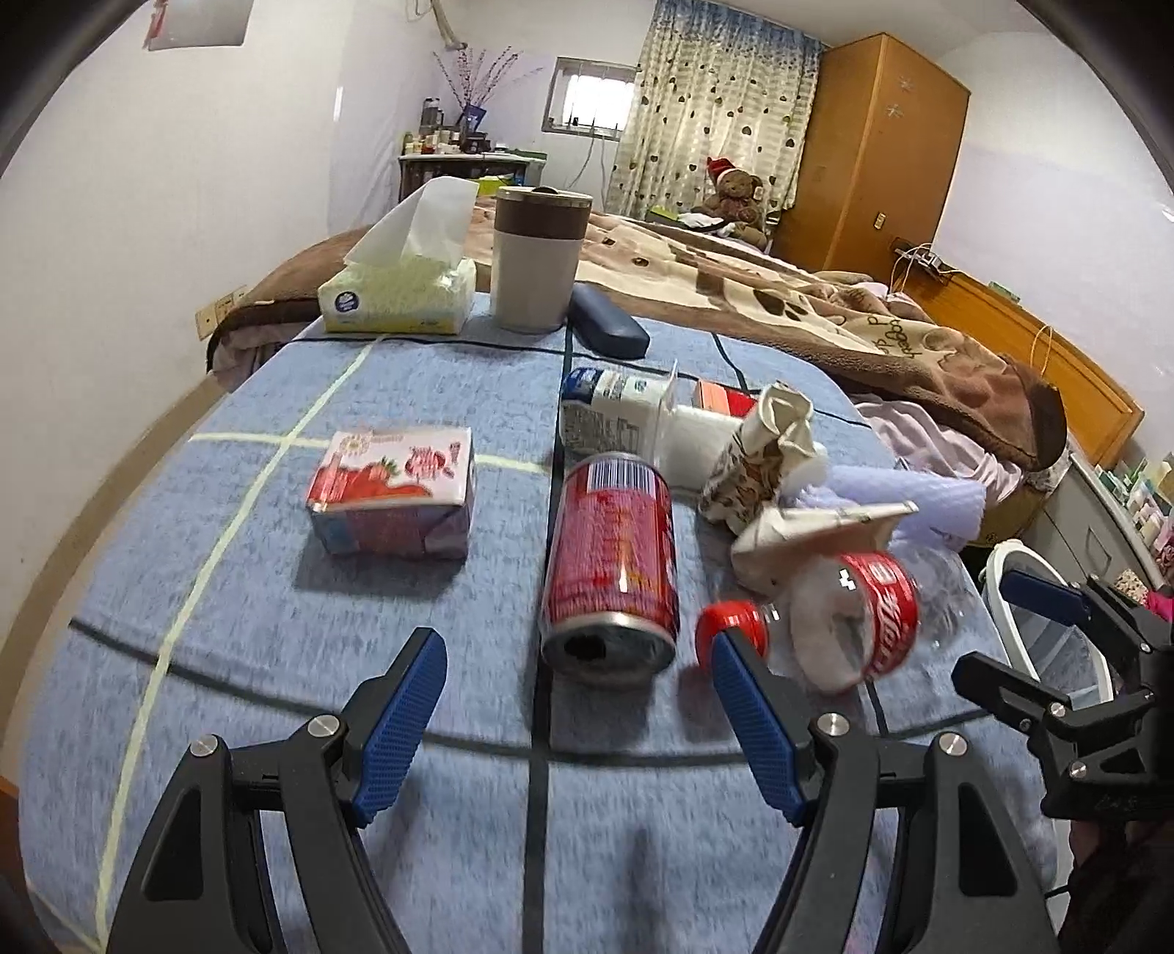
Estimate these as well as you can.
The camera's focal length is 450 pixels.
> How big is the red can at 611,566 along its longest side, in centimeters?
9.8 centimeters
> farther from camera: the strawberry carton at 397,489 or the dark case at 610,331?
The dark case
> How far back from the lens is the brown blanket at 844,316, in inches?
36.9 inches
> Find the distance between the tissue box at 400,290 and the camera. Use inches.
13.0 inches
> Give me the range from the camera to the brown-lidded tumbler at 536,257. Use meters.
0.344 meters
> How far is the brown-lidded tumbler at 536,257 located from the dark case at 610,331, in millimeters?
93 millimeters
